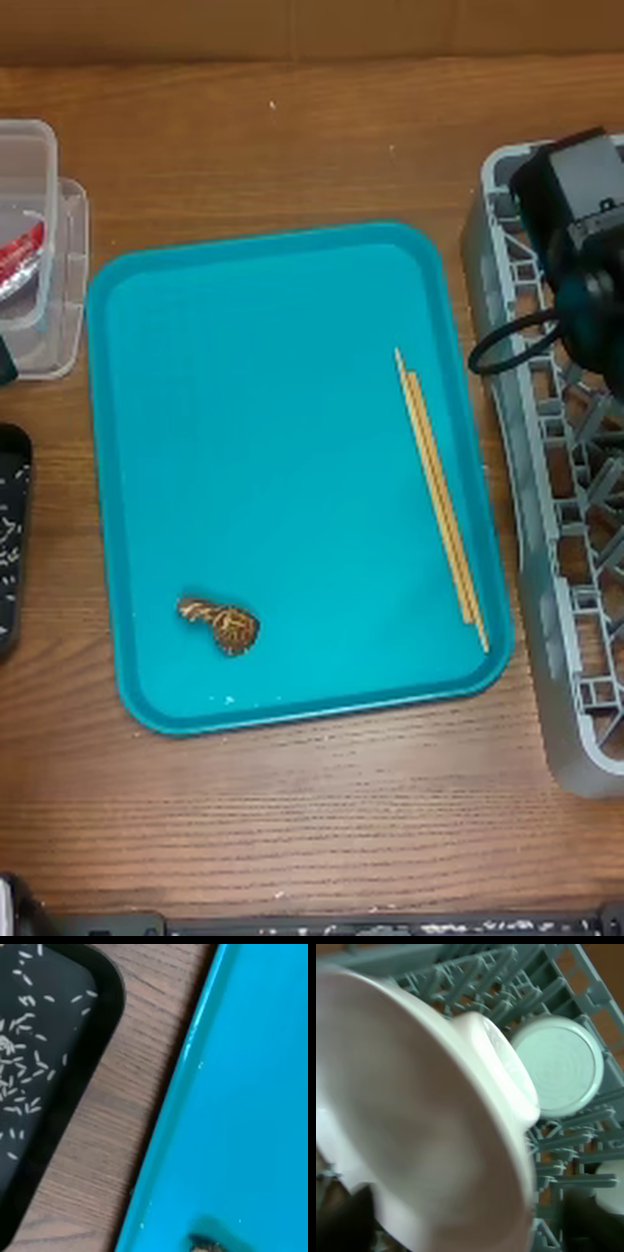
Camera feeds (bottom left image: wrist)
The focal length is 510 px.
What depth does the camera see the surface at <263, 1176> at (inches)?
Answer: 13.6 in
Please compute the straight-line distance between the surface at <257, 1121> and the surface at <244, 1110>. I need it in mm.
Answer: 12 mm
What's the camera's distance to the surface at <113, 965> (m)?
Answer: 0.283 m
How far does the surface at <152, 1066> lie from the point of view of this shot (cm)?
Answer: 31.0 cm
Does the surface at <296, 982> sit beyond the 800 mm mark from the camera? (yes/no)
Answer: no
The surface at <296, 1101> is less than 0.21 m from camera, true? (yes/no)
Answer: no
